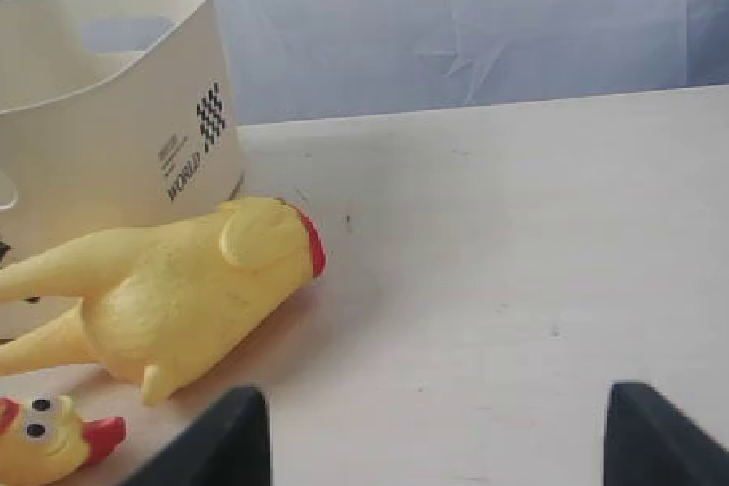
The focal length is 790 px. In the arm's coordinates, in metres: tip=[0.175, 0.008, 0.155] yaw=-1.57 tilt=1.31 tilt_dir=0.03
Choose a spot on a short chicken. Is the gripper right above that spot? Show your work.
Short chicken: pixel (170, 294)
Where the gripper would land: below the image
Gap right in the image ~ -0.135 m
Gap up in the image ~ 0.206 m
Image right, in the arm's axes = (cos(yaw), sin(yaw)) = (cos(-1.57), sin(-1.57)) = (0.001, -1.000)
Image up, in the arm's axes = (-sin(yaw), cos(yaw)) = (1.000, 0.001)
Move = gap right * image right + gap up * image up = -0.135 * (0.001, -1.000) + 0.206 * (1.000, 0.001) = (0.206, 0.135) m
New position = tip + move = (0.175, 0.008) + (0.206, 0.135) = (0.381, 0.143) m
Length of the move = sqrt(0.206**2 + 0.135**2) = 0.246 m
Lined up (within 0.02 m)? 0.246 >= 0.02, so no
